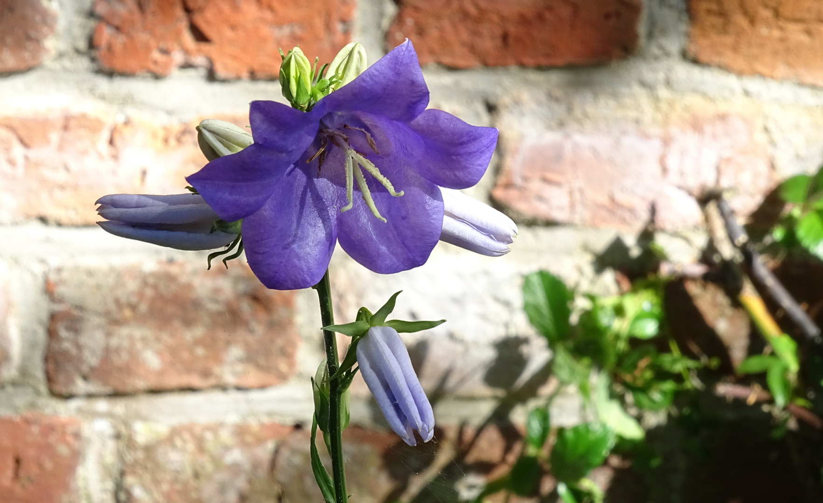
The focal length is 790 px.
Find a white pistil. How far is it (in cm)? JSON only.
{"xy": [361, 183], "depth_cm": 16.5}
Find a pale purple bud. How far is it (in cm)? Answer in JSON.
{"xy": [164, 220], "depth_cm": 15.7}
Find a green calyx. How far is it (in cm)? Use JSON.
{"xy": [364, 328], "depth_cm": 17.1}
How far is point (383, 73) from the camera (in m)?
0.142
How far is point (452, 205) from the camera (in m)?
0.169
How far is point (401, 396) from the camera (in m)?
0.162
